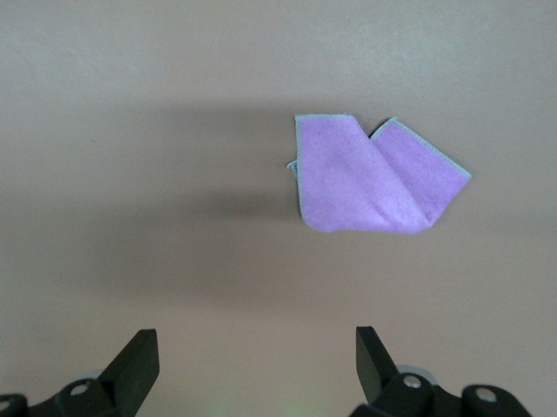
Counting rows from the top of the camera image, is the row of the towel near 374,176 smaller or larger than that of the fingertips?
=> smaller
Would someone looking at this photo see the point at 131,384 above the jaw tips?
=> no
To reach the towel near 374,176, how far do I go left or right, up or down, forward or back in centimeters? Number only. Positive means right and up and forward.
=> (11.9, 7.2, 22.3)
